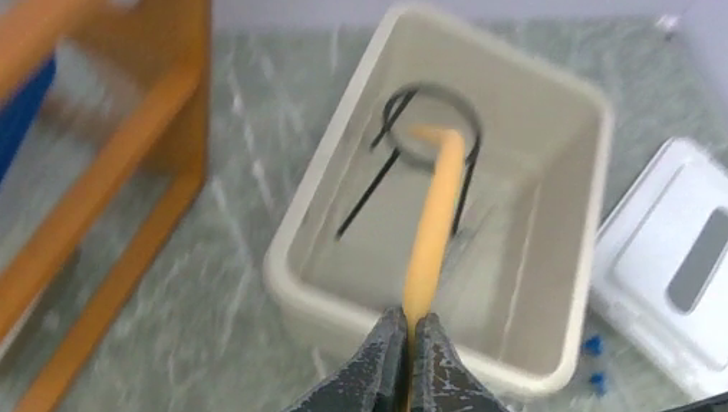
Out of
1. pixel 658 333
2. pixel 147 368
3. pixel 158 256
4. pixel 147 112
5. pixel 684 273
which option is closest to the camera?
pixel 147 112

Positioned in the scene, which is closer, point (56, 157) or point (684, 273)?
point (56, 157)

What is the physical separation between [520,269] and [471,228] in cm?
7.6

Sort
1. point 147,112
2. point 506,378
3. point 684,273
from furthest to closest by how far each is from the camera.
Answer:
point 684,273 > point 147,112 > point 506,378

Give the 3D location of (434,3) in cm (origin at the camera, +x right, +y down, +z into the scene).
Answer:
(8.2, -22.9, 71.6)

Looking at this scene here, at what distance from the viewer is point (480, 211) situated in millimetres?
615

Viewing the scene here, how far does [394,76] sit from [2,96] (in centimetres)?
39.8

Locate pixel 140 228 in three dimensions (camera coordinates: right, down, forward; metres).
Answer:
(-0.174, 0.019, 0.511)

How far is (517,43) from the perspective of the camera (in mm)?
759

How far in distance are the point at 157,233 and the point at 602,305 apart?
1.340 feet

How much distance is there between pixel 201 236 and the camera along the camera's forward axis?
54.4 cm

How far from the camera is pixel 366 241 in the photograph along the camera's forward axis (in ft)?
1.876

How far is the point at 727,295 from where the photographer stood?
2.030ft

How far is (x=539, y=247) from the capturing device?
53.1 centimetres

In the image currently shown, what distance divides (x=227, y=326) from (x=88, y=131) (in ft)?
0.584

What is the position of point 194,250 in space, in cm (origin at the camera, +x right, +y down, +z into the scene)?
(-13.9, 3.8, 53.6)

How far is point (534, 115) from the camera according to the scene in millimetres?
564

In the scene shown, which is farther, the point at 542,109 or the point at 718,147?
the point at 718,147

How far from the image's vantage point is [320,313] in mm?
377

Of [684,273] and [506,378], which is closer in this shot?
[506,378]

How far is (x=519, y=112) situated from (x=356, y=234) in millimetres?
188

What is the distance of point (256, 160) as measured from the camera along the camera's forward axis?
1.945 ft

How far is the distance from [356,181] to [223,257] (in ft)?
0.474
